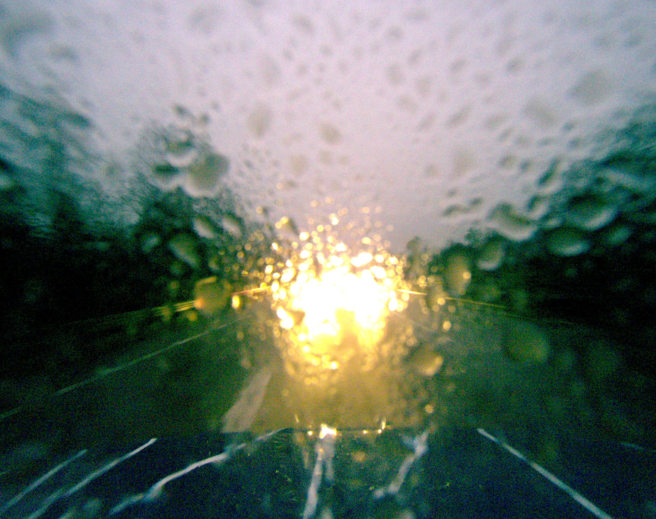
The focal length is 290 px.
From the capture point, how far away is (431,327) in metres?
8.66

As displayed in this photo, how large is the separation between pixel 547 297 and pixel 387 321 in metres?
5.96

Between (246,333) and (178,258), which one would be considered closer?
(246,333)

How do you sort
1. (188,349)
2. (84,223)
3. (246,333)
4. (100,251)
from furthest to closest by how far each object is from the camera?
(100,251), (84,223), (246,333), (188,349)

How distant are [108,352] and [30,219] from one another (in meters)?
39.8

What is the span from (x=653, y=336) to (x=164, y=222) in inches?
1185

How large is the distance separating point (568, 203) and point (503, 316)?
3087 centimetres

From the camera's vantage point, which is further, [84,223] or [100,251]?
[100,251]

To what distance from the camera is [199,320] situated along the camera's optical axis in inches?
472

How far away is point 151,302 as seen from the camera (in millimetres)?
17336

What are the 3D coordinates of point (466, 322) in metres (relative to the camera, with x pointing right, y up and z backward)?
(4.58, -2.09, -9.58)

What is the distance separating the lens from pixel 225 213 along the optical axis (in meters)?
67.1

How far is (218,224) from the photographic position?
6463 cm

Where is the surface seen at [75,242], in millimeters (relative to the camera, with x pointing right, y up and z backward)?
(-17555, 1146, -20750)

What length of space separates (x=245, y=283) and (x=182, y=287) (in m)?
13.1

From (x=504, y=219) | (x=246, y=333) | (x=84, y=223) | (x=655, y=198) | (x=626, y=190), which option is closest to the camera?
(x=246, y=333)

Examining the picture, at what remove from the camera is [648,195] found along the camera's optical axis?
25.0 m

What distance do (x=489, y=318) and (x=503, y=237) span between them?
4.33 m

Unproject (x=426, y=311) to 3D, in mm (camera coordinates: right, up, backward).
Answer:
(4341, -2299, -12806)

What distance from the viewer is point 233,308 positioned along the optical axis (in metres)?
16.3

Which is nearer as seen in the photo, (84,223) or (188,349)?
(188,349)

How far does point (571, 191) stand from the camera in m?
38.4

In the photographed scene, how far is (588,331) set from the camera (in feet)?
24.7
